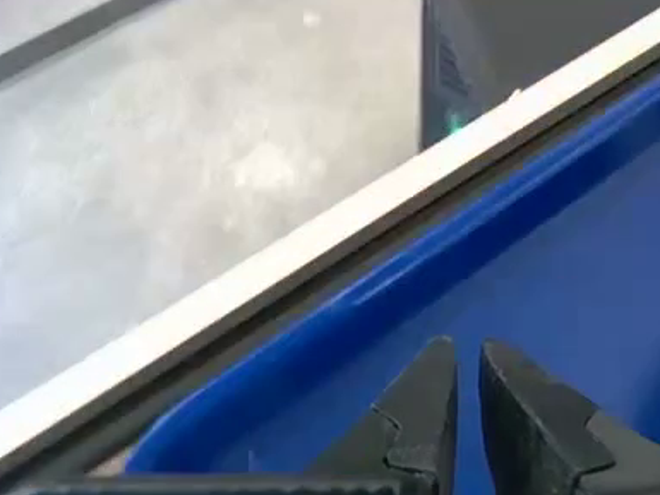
<question>How far into the scene is the surface at (69, 307), counting from the camera in centimeters? Round it. Write numbers in words.</question>
<answer>One hundred twenty-one centimetres</answer>
<question>Of the surface at (376, 283) and the surface at (191, 233), which has the smaller depth?</question>
<answer>The surface at (376, 283)</answer>
<question>what is distance of the surface at (311, 453) to the camera
Give it in centimeters. Round it. Write numbers in words.</question>
<answer>Twenty-four centimetres</answer>
<question>what is distance of the surface at (220, 77) to the camera
Give it in centimeters. Round it. Write numbers in words.</question>
<answer>One hundred forty-one centimetres</answer>
<question>distance from the surface at (311, 453) to the surface at (69, 307) in centimeters? Round it. Write numbers in words.</question>
<answer>One hundred ten centimetres</answer>
<question>Need depth of the surface at (256, 146) from the camera. Give it in centimeters. Round it. Write numbers in words.</question>
<answer>One hundred thirty-three centimetres</answer>
<question>Give the depth of the surface at (52, 108) relative to the camera. Give it in centimeters. Round it. Write numbers in words.</question>
<answer>One hundred forty-three centimetres</answer>
